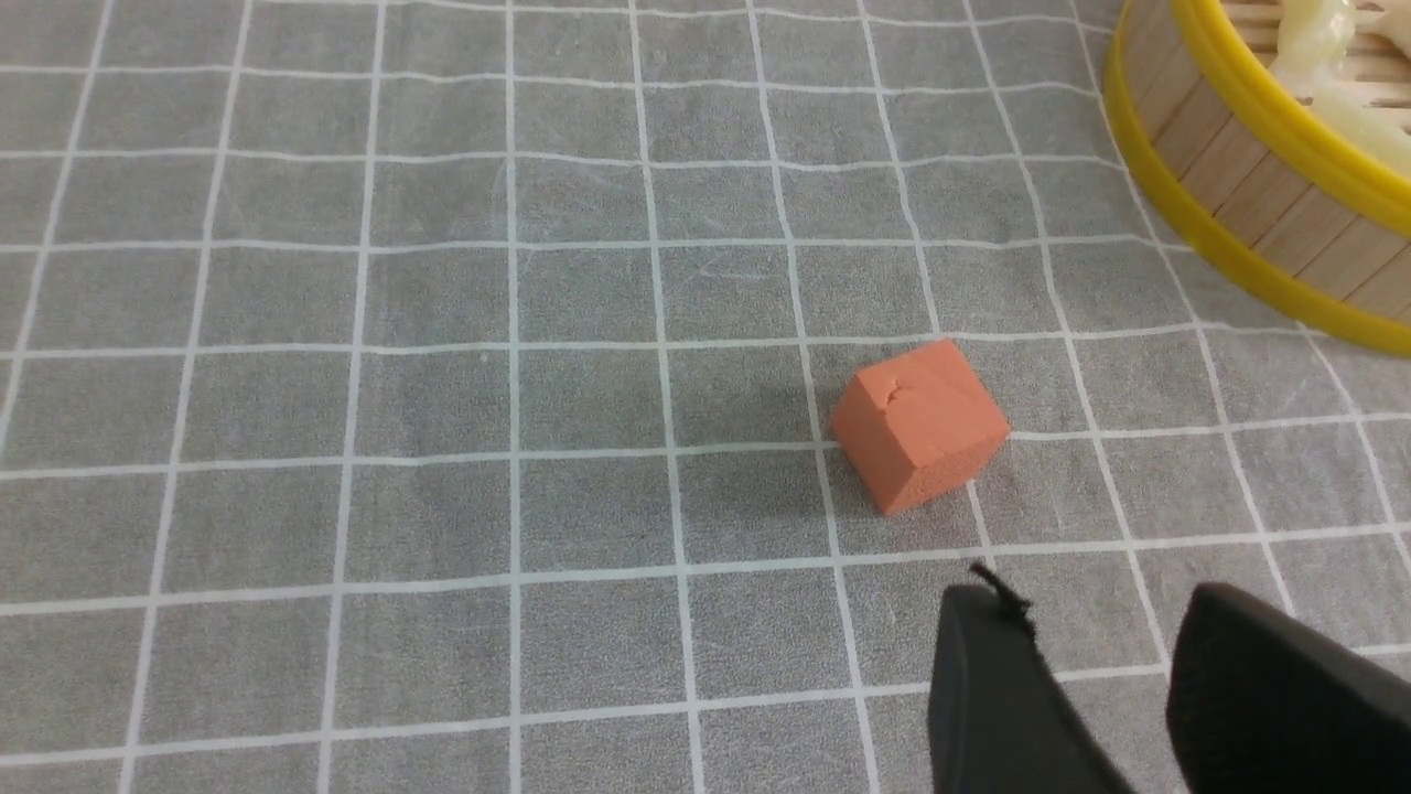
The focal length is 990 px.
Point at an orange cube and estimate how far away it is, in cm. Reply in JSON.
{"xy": [918, 420], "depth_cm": 28.9}
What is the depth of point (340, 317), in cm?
32.1
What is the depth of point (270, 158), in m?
0.347
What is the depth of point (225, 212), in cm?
33.4
